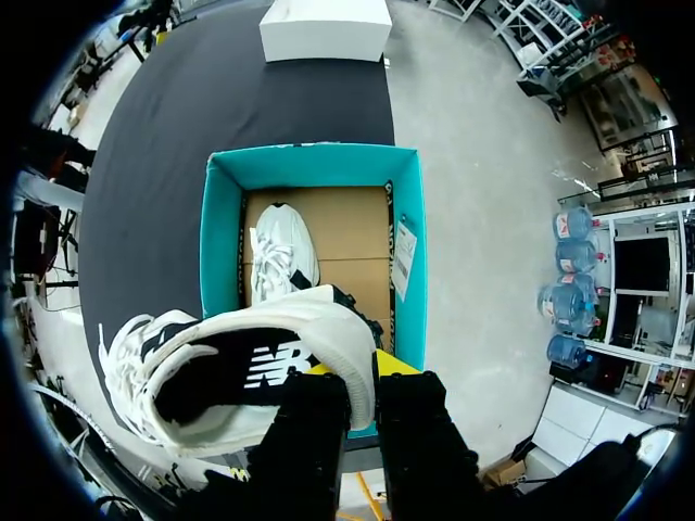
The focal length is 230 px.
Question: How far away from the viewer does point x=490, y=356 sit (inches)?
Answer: 54.0 in.

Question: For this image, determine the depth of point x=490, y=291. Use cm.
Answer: That's 134.4 cm.

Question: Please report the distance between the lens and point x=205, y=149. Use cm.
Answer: About 35.7 cm.

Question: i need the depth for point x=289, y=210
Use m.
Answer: Estimated at 0.342 m.

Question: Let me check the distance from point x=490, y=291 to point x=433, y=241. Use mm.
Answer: Looks like 566 mm.

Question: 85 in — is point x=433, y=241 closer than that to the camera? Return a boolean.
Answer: true

